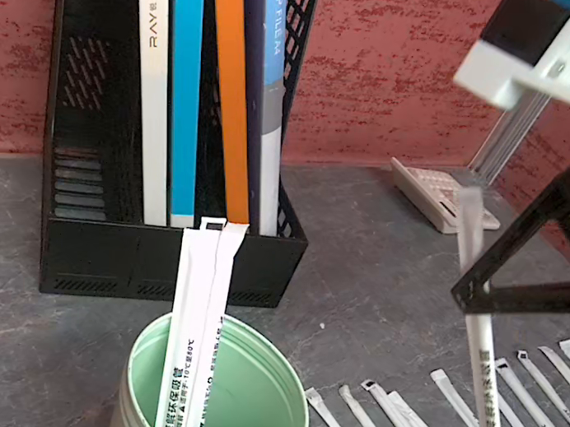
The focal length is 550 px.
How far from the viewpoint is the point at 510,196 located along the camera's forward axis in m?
1.072

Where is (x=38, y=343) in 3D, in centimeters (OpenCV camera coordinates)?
(-21.7, 10.8, 45.2)

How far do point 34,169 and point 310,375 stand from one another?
1.271 feet

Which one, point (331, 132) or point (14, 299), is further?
point (331, 132)

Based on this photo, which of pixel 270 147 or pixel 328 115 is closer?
pixel 270 147

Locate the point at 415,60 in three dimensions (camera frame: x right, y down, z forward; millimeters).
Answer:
(168, -196, 876)

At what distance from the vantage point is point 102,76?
65.3cm

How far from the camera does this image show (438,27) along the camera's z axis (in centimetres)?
85.7

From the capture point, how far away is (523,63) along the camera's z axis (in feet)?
0.979

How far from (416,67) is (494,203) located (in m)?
0.250

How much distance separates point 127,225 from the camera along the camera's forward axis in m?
0.478

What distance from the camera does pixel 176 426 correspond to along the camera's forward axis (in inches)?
12.81

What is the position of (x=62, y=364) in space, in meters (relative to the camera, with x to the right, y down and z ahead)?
(-0.192, 0.123, 0.445)

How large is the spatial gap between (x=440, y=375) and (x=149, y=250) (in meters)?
0.329

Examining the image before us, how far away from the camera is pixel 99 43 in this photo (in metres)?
0.622

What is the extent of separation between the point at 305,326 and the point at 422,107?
1.513 ft

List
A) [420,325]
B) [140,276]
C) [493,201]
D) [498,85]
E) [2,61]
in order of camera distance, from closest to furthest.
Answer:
[498,85], [140,276], [2,61], [420,325], [493,201]

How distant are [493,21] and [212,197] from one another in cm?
30.0

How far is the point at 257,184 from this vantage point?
1.671 ft

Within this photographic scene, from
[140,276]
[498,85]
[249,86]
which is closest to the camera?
[498,85]

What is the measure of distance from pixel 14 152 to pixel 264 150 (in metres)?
0.378

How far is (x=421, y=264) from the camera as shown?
30.42 inches

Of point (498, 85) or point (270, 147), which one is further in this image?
point (270, 147)
